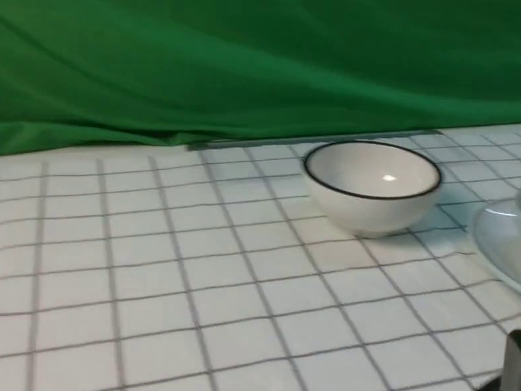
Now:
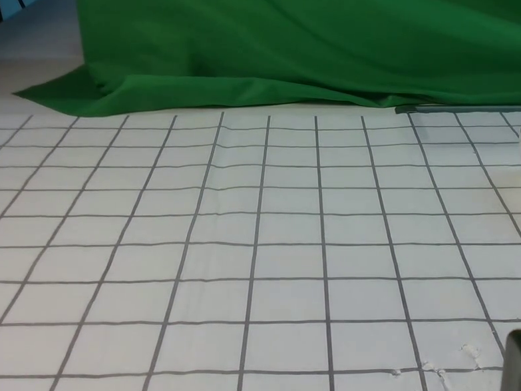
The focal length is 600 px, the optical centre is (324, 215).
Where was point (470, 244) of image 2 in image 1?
[267, 280]
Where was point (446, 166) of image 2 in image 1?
[240, 202]
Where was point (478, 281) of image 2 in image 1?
[278, 318]
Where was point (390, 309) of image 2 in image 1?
[190, 362]
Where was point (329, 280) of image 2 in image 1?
[122, 340]
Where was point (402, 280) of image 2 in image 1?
[202, 328]
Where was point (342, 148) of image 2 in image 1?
[131, 192]
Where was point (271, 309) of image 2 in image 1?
[56, 384]
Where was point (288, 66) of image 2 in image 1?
[63, 108]
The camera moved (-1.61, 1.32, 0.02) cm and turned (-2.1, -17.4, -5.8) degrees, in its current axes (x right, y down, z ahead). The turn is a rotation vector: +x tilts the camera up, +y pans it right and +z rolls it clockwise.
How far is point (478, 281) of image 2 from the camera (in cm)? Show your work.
Match in image 1: (278, 318)
Lens distortion: small
With the camera's turn undone = (278, 318) rotated by (2.1, 17.4, 5.8) degrees = (453, 301)
Shift in x = 453 - 478 = -25 px
Pixels from centre = 453 - 324 = 129 px
Depth = (focal length × move right - pixels from centre × move ahead) / shift = (600 × (-1.61) - 129 × 0.02) / (-25) = (-966 - 2.58) / (-25) = -968.58 / (-25) = 38.7 cm
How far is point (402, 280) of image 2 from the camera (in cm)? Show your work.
Match in image 1: (202, 328)
Lens distortion: small
With the camera's turn undone = (202, 328) rotated by (2.1, 17.4, 5.8) degrees = (377, 300)
Shift in x = 377 - 402 = -25 px
Pixels from centre = 377 - 324 = 53 px
Depth = (focal length × move right - pixels from centre × move ahead) / shift = (600 × (-1.61) - 53 × 0.02) / (-25) = (-966 - 1.06) / (-25) = -967.06 / (-25) = 38.7 cm
